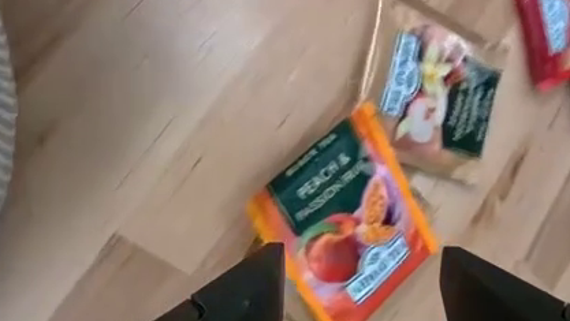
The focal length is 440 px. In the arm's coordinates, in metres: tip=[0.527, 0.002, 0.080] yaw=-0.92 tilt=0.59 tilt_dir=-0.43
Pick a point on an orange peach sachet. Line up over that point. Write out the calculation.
Orange peach sachet: at (343, 220)
Spot straight below the gripper: (275, 230)
Error right in the picture ≈ 0.025 m
Error up in the picture ≈ 0.002 m
Picture right, in the arm's axes = (cos(yaw), sin(yaw)) = (cos(-0.92), sin(-0.92)) = (0.606, -0.796)
Picture up, in the arm's axes = (-sin(yaw), cos(yaw)) = (0.796, 0.606)
Move = error right × picture right + error up × picture up = 0.025 × (0.606, -0.796) + 0.002 × (0.796, 0.606) = (0.017, -0.019) m
New position = tip + move = (0.527, 0.002) + (0.017, -0.019) = (0.544, -0.017) m
Length of the move = √(0.017² + (-0.019)²) = 0.025 m
Lined up before moving (within 0.02 m)? 0.025 ≥ 0.02, so no
